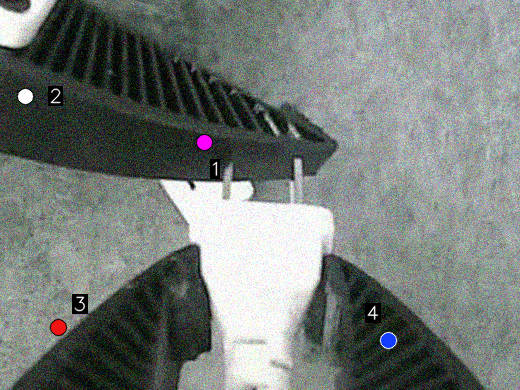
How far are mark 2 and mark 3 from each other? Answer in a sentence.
It comes to 0.186 m.
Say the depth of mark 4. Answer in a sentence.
Mark 4 sits about 0.107 m away.
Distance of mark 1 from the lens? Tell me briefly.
Close to 0.123 m.
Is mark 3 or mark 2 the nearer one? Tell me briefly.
Mark 2, it seems.
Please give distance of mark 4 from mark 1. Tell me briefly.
Around 0.045 m, point to point.
